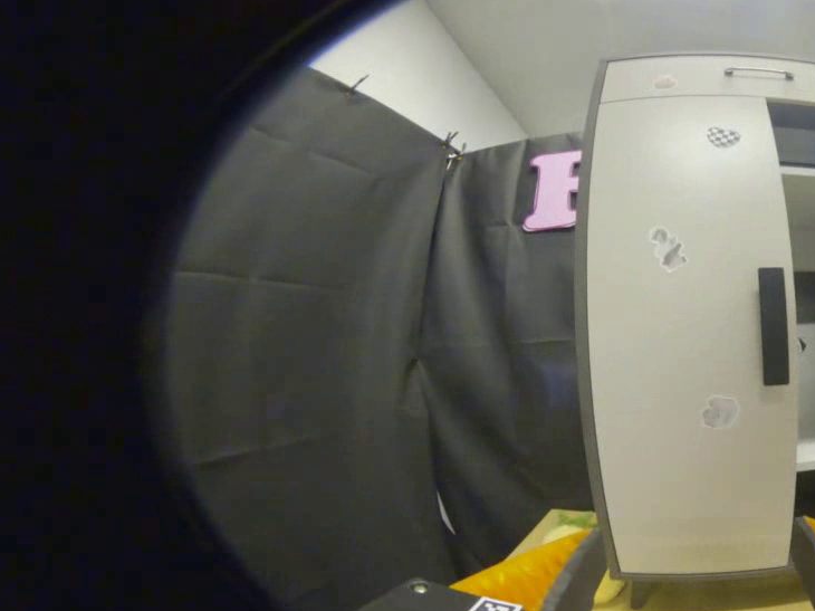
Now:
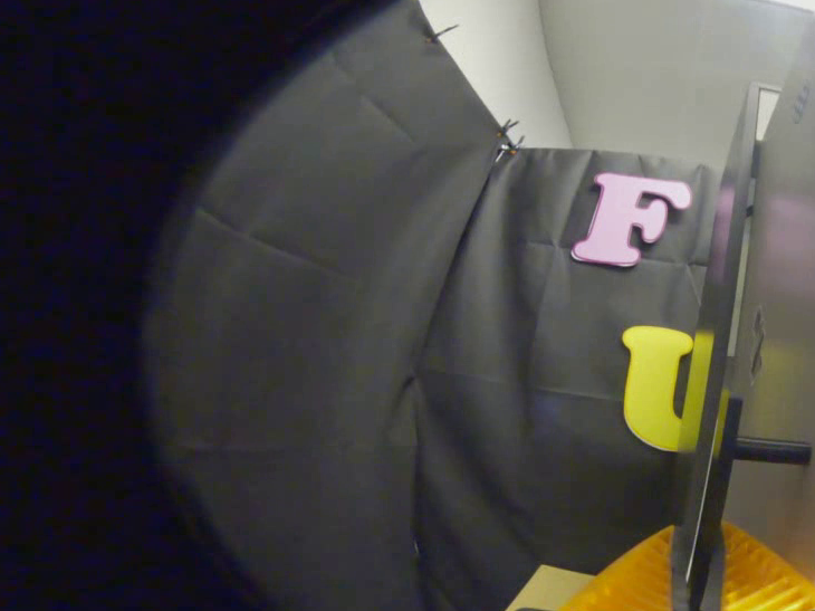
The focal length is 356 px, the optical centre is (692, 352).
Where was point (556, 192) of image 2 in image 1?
[501, 181]
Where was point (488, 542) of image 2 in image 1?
[503, 491]
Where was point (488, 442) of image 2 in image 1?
[485, 398]
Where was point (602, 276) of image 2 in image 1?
[552, 239]
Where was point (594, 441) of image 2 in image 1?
[570, 378]
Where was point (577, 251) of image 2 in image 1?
[528, 225]
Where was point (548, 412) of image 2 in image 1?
[528, 362]
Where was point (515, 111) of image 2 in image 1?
[454, 124]
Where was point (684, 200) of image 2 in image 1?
hidden
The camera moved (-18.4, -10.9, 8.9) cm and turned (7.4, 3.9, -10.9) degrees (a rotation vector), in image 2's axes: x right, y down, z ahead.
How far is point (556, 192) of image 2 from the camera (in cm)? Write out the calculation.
Match in image 1: (501, 181)
Lens distortion: too large to triangulate
Depth by eye ≈ 90.0 cm
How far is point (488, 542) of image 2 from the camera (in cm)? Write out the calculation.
Match in image 1: (503, 491)
Lens distortion: too large to triangulate
Depth by eye ≈ 72.1 cm
